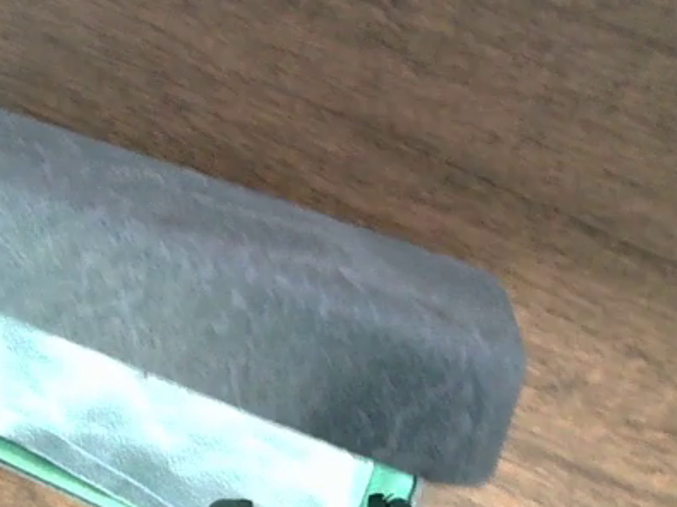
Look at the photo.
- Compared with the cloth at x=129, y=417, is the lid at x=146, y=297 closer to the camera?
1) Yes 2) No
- 1) Yes
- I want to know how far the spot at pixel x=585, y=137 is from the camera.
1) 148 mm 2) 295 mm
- 1) 148 mm
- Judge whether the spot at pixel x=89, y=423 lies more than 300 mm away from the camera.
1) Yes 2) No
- 2) No
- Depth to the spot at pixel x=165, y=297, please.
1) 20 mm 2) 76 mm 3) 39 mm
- 2) 76 mm
